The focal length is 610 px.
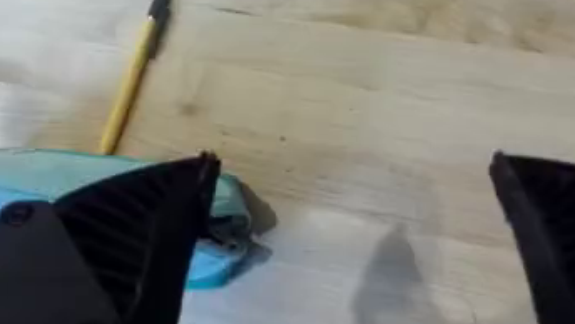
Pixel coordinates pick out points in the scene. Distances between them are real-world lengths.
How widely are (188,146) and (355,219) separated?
140 mm

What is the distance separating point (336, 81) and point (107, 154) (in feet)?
0.597

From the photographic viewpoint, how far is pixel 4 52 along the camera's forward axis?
21.19 inches

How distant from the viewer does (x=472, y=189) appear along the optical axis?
398mm

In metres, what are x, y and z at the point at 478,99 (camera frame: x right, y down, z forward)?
(0.132, -0.043, 0.408)

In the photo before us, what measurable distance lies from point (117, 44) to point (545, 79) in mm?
333

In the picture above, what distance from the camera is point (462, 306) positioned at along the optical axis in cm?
38.5

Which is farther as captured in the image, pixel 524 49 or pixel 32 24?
pixel 32 24

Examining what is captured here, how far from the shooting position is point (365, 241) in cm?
41.2

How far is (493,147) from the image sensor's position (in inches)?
15.69

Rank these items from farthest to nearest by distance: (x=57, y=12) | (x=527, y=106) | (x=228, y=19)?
(x=57, y=12), (x=228, y=19), (x=527, y=106)

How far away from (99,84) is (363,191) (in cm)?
23.4

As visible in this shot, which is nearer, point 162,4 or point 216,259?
point 216,259

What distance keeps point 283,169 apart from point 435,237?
11.7 centimetres

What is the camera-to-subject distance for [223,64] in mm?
474

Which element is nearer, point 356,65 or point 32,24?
point 356,65

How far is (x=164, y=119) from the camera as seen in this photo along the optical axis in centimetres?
47.8

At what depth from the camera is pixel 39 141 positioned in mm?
508

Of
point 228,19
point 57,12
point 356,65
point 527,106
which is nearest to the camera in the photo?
point 527,106

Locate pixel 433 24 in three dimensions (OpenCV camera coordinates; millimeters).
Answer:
(106, -100, 430)

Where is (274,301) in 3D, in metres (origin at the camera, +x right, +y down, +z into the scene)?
(-0.008, 0.094, 0.422)

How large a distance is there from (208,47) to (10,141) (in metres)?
0.178

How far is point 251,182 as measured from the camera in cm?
44.6
